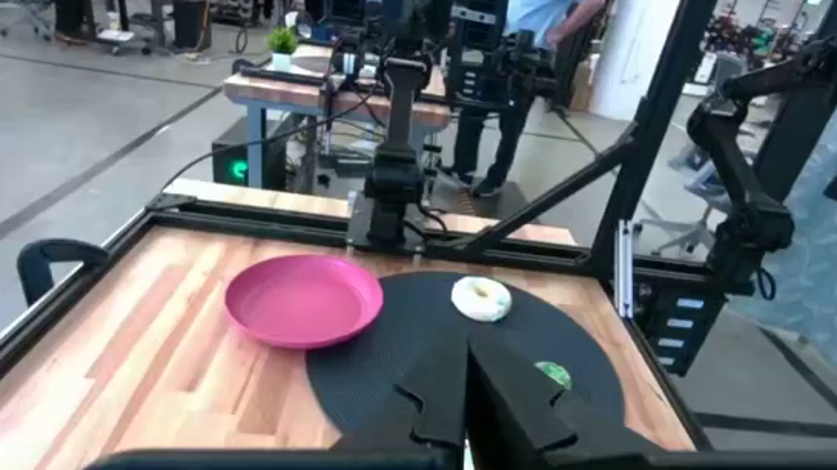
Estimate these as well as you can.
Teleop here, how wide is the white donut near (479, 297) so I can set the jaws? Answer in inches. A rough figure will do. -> 3
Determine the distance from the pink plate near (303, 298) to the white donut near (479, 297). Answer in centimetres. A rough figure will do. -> 24
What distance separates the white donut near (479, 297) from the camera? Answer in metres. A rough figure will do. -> 0.70
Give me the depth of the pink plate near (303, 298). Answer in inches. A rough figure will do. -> 26
